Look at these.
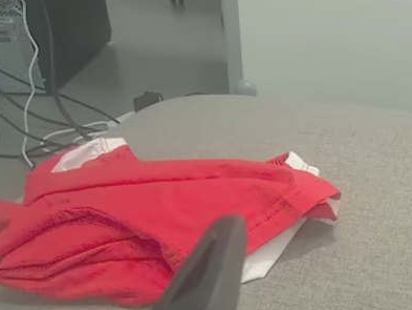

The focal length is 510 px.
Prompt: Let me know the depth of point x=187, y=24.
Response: 222.0 cm

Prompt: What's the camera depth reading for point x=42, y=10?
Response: 158.1 cm

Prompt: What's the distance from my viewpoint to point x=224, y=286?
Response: 8.8 cm

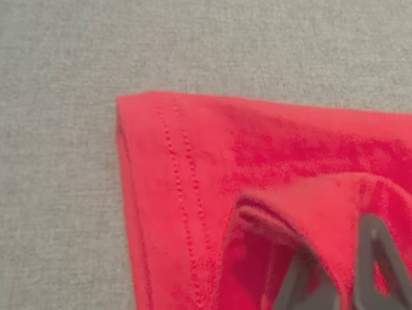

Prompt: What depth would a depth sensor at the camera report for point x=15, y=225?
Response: 16.9 cm

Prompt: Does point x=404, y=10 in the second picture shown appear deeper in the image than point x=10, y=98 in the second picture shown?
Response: yes

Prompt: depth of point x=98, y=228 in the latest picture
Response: 16.7 cm

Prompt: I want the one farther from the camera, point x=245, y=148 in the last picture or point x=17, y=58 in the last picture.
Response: point x=17, y=58 in the last picture

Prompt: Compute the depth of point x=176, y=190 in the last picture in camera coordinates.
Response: 16.4 cm

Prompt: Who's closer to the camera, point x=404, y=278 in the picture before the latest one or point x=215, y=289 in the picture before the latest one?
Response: point x=215, y=289 in the picture before the latest one

